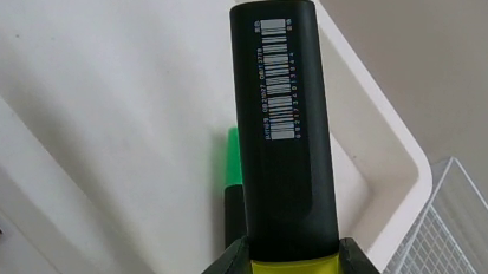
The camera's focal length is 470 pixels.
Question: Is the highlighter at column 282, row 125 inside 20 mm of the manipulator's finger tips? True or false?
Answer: False.

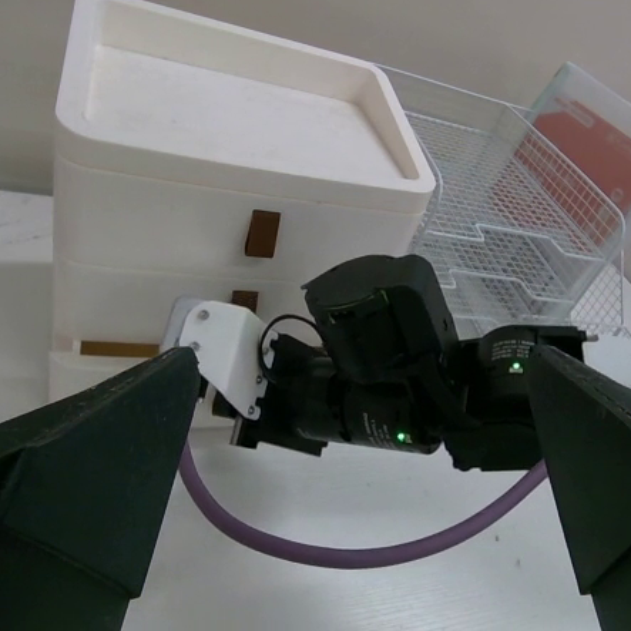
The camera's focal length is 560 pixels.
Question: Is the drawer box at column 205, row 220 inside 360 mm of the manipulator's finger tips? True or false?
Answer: True.

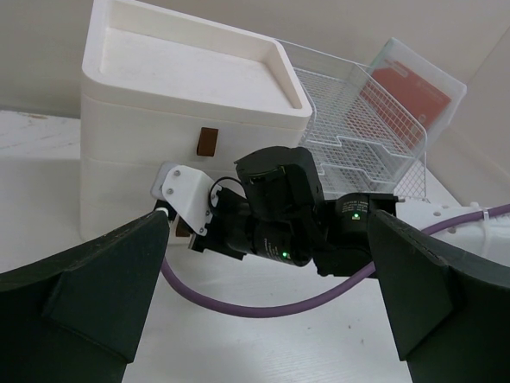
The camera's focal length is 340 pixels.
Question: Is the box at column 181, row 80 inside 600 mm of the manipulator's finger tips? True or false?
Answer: True.

